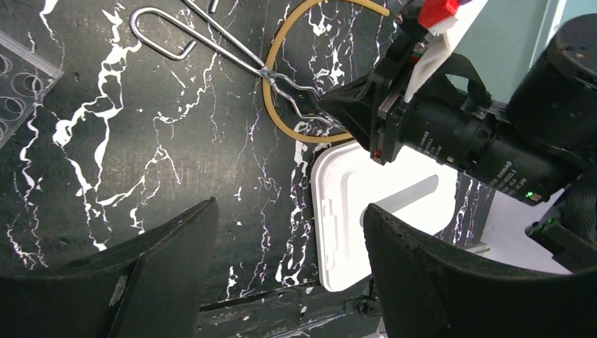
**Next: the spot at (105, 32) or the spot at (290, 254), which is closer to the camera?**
spot at (105, 32)

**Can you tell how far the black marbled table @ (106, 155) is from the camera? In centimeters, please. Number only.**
25.0

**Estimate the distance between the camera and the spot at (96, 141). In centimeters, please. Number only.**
24.3

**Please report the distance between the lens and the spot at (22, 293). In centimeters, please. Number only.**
4.5

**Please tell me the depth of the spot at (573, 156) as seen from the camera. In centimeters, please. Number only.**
17.5

